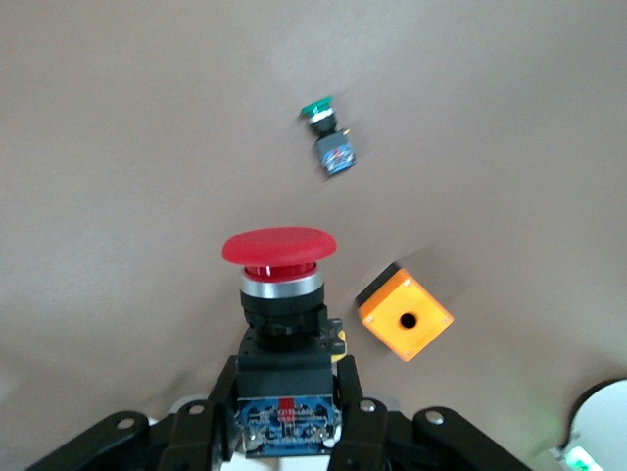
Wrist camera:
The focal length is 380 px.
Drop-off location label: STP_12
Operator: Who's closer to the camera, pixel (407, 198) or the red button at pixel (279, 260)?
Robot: red button at pixel (279, 260)
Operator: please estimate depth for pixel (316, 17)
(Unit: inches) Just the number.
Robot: 16.0
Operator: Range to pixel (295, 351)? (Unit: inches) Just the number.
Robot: 5.3
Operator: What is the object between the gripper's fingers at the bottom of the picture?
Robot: A red mushroom-head push button
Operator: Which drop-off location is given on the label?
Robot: STP_12
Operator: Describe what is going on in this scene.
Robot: A black gripper is at the bottom of the view, with a red push button switch between its fingers. On the plain greyish-beige surface beyond it are a smaller switch with a green top and an orange and black box with a hole in it. A white rounded object with a green glow is partly visible in the lower right corner.
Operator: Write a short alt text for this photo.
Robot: A gripper with a red push button between its fingers, above a plain surface with a green-topped switch and an orange box.
